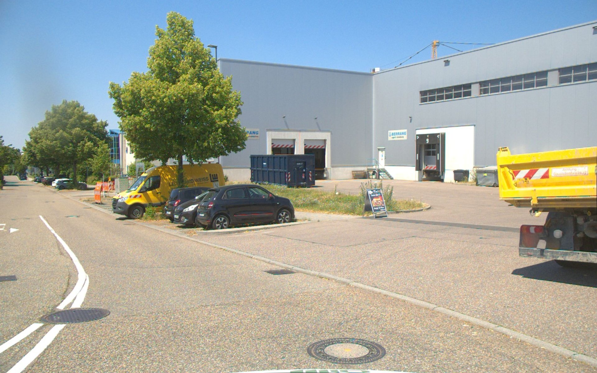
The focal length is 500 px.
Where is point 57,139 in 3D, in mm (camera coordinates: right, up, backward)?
(-31635, 5430, -64689)

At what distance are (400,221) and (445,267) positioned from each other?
26.4 feet

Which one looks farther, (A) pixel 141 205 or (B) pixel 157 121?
(A) pixel 141 205

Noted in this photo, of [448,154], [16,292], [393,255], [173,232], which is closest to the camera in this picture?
[16,292]

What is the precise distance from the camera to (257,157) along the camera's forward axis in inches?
1691

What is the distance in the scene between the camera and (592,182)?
21.3 ft

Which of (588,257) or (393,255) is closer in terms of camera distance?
(588,257)

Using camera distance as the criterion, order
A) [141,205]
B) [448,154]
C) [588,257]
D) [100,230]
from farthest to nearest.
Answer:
[448,154] > [141,205] > [100,230] > [588,257]

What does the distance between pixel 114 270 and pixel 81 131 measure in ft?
208

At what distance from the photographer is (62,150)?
65.5 m

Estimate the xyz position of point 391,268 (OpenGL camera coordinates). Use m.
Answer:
(1.59, -1.46, -9.09)

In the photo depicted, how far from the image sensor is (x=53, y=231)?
63.1 feet

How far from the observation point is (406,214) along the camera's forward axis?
1943cm

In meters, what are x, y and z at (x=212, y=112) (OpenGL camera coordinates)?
(-4.18, 3.12, -23.08)

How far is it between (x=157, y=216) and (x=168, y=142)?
11.4 feet

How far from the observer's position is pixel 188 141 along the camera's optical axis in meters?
23.9

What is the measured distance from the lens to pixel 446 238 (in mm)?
12609

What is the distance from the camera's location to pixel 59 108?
6714cm

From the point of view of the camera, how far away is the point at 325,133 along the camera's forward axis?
2121 inches

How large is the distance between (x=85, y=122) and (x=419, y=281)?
6751 centimetres

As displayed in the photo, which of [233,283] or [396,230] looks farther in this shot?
[396,230]

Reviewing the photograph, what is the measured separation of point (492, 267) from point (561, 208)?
5.43 feet

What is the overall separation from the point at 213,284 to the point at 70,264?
432 cm
